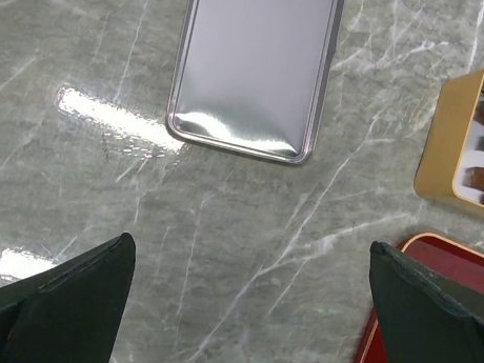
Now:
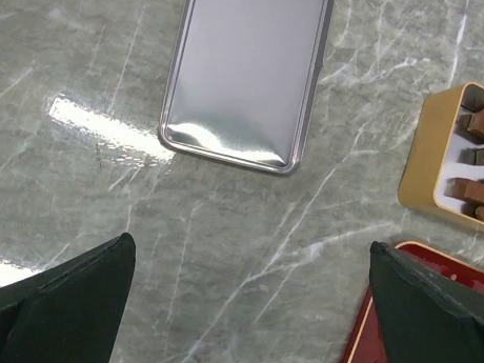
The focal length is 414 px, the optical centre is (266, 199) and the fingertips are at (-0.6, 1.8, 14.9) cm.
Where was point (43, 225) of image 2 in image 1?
[50, 218]
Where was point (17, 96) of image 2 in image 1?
[21, 85]
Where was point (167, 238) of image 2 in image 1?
[176, 230]
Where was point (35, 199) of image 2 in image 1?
[41, 191]
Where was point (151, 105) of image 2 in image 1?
[158, 94]
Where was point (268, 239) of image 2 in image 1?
[280, 231]
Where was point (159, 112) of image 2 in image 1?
[166, 100]
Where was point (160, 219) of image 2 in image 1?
[169, 211]
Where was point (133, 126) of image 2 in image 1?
[139, 116]
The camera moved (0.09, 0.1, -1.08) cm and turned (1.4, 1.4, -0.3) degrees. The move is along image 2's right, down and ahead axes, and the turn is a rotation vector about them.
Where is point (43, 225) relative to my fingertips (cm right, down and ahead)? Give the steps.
In image 1: (50, 218)
Lens distortion: small
Without the rotation = (50, 218) rotated by (-1.4, -1.4, 0.3) degrees = (37, 227)
Parallax in x = 37 - 43 = -6 px, too small to triangulate
Depth by eye ≈ 30.1 cm
Right of the camera ≈ -16.4 cm
Down from the camera ≈ 1.9 cm
Offset = (right, down, depth) - fingertips = (-16.4, 1.9, 30.1) - (-0.6, 1.8, 14.9) = (-15.8, 0.1, 15.2) cm
Between the fingers? no
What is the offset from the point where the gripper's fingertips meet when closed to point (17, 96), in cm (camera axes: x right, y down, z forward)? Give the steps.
In image 1: (21, 85)
Lens distortion: small
Without the rotation = (21, 85) rotated by (-1.4, -1.4, 0.3) degrees = (9, 93)
Parallax in x = 9 - 17 = -8 px, too small to triangulate
Depth by eye ≈ 29.4 cm
Right of the camera ≈ -18.0 cm
Down from the camera ≈ -7.4 cm
Offset = (right, down, depth) - fingertips = (-18.0, -7.4, 29.4) - (-0.6, 1.8, 14.9) = (-17.4, -9.2, 14.5) cm
Between the fingers? no
